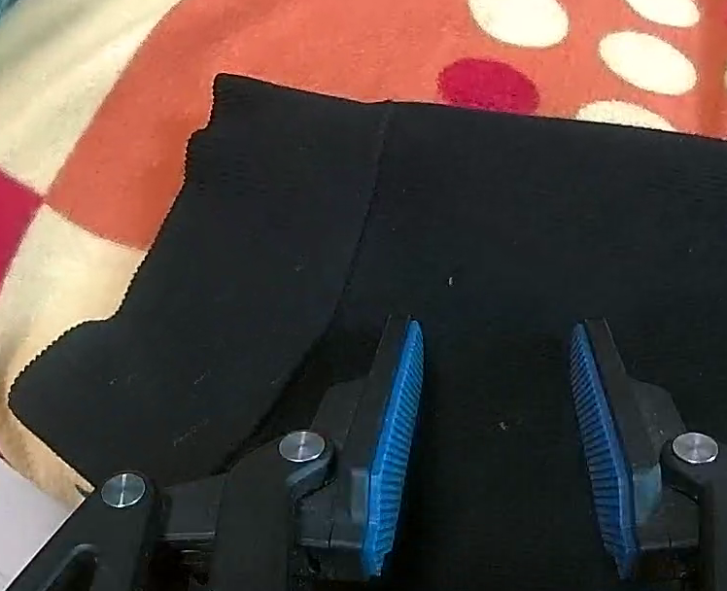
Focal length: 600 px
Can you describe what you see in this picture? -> A piece of black fabric, possibly a garment, lies on a colorful orange, cream and magenta cloth with oval spots, with two blue-padded gripper fingers in front of it.
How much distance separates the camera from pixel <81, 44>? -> Around 17.3 cm
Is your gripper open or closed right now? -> Your gripper is open.
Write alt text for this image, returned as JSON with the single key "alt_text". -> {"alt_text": "Robot gripper with blue ridged pads above black fabric lying on a patterned orange and cream cloth"}
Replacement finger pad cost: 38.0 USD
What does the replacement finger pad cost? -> 38.0 USD
